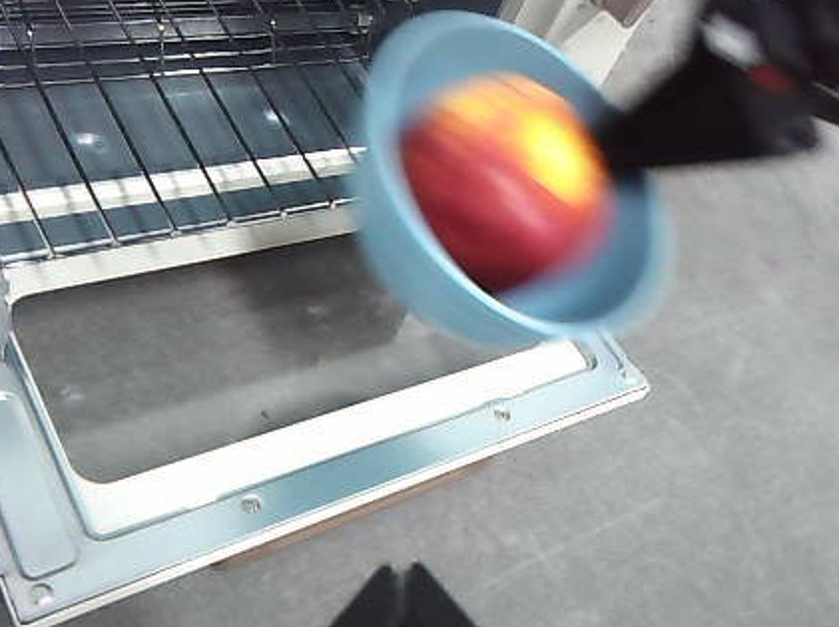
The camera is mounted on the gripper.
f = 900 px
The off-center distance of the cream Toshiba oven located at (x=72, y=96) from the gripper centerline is 16 centimeters to the left.
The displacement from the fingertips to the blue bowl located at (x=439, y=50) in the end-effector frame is 1 centimeter to the right, 7 centimeters up and 23 centimeters forward.
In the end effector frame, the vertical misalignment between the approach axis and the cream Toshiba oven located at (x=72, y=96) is 4 centimeters up.
